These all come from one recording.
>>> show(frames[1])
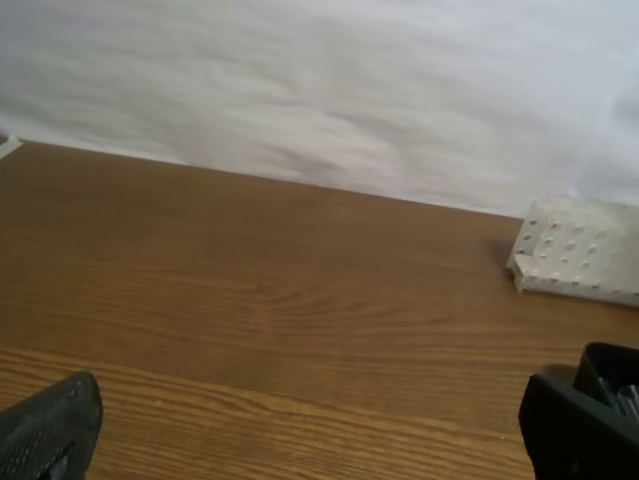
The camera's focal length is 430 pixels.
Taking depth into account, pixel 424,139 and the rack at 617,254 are 26.5 cm apart.
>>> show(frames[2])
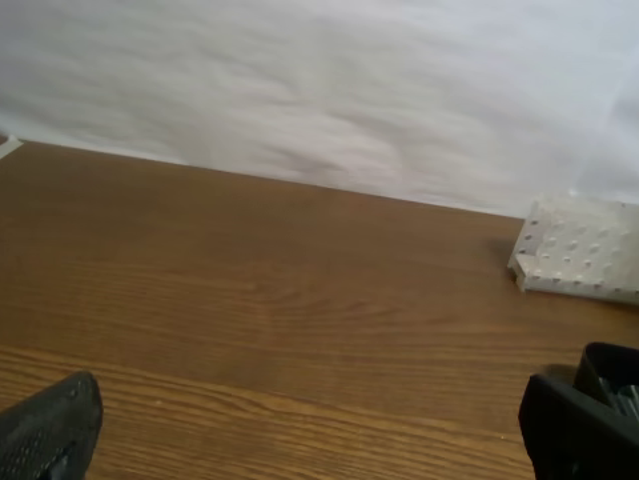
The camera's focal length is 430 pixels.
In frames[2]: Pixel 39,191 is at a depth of 52.1 cm.
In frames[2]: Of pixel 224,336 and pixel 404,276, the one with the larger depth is pixel 404,276.
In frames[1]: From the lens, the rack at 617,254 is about 43.8 cm away.
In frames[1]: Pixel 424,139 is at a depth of 58.9 cm.
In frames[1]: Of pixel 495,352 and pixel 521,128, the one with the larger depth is pixel 521,128.
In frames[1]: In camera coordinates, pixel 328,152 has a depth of 61.2 cm.
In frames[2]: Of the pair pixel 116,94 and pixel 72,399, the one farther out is pixel 116,94.
